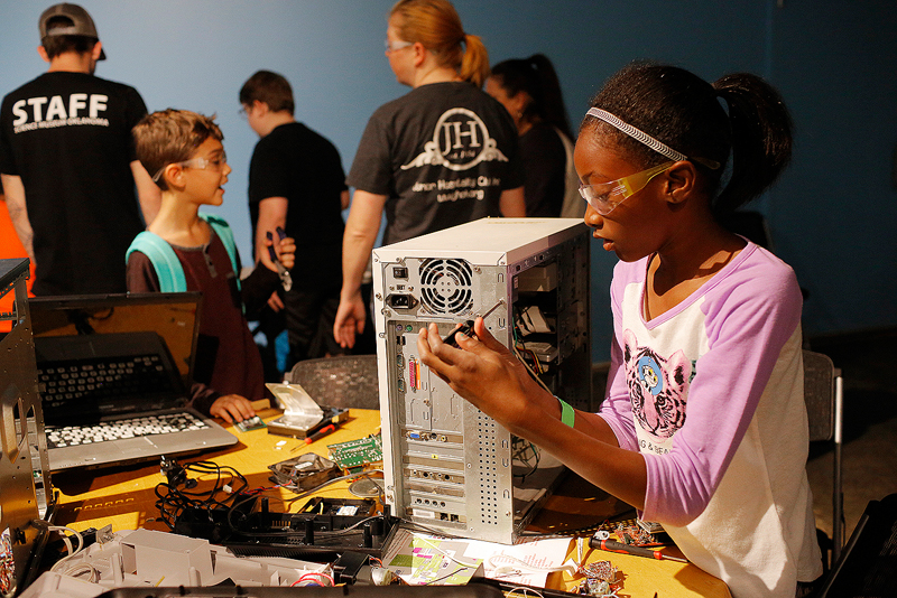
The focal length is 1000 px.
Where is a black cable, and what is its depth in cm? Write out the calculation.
Location: (196, 497)
Edges: (156, 505), (242, 475)
Size in pixels = sqrt((242 - 156)**2 + (505 - 475)**2) = 91 px
True size ~ 14.6 cm
Distance = focal length * true size / size in pixels = 1000 * 14.6 / 91 = 160.4 cm
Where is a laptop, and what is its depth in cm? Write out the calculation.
Location: (120, 377)
Edges: (64, 297), (169, 454)
Size in pixels = sqrt((169 - 64)**2 + (454 - 297)**2) = 189 px
True size ~ 34.4 cm
Distance = focal length * true size / size in pixels = 1000 * 34.4 / 189 = 182.0 cm
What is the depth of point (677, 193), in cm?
133.5
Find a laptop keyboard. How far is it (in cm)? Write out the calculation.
Location: (122, 429)
Edges: (47, 438), (202, 420)
Size in pixels = sqrt((202 - 47)**2 + (438 - 420)**2) = 156 px
True size ~ 28.5 cm
Distance = focal length * true size / size in pixels = 1000 * 28.5 / 156 = 182.7 cm
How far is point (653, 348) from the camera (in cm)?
142.8
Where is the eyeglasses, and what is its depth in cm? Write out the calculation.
Location: (618, 189)
Edges: (588, 202), (674, 162)
Size in pixels = sqrt((674 - 588)**2 + (202 - 162)**2) = 95 px
True size ~ 12.9 cm
Distance = focal length * true size / size in pixels = 1000 * 12.9 / 95 = 135.8 cm
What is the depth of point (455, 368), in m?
1.260
